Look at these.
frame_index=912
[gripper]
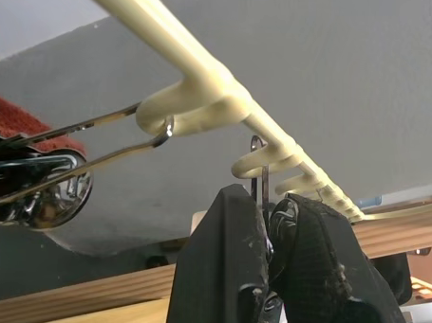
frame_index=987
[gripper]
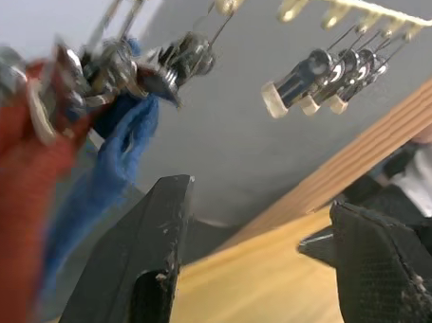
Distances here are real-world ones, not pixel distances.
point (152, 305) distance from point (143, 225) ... 1.6 cm
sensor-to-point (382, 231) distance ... 7.9 cm
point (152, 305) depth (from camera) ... 6.6 cm
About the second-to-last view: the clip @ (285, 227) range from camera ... 8.4 cm
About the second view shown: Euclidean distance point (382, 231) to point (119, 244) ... 5.6 cm
